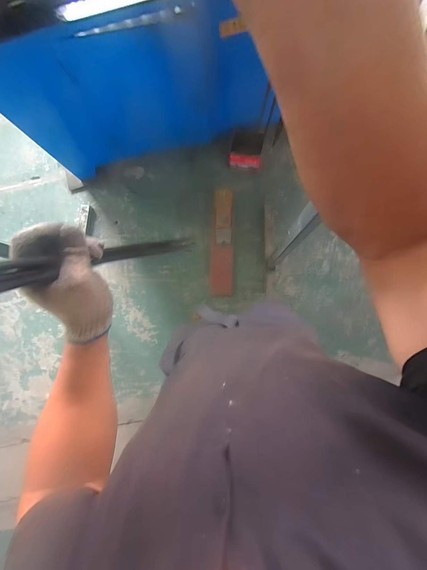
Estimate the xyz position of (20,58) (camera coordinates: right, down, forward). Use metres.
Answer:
(-0.818, -0.958, 1.059)

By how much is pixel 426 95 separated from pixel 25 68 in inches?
62.19

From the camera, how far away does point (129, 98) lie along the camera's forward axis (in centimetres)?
135.5

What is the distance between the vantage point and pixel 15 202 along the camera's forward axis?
1613 millimetres

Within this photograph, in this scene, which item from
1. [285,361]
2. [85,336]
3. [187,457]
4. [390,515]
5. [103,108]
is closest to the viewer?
[390,515]

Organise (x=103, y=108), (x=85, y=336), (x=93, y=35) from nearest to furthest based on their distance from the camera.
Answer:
(x=85, y=336) → (x=93, y=35) → (x=103, y=108)

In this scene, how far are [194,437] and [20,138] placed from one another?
2093mm

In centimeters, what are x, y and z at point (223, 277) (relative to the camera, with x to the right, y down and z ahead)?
(6.0, -4.7, 150.4)

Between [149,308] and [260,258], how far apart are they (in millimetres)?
741

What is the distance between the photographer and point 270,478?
167 millimetres

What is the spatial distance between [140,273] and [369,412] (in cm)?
148.2

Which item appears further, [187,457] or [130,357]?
[130,357]

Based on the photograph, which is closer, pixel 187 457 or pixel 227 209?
pixel 187 457

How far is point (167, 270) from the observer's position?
60.91 inches

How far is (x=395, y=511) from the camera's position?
130mm

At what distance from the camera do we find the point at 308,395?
210 mm

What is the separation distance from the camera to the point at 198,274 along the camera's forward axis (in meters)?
1.560

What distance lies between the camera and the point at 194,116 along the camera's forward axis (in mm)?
1400

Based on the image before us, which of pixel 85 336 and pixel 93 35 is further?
pixel 93 35

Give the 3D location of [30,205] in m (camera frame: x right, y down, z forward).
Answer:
(-1.180, -0.514, 1.612)

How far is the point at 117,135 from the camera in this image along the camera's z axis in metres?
1.464

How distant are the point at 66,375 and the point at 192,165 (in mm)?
1493
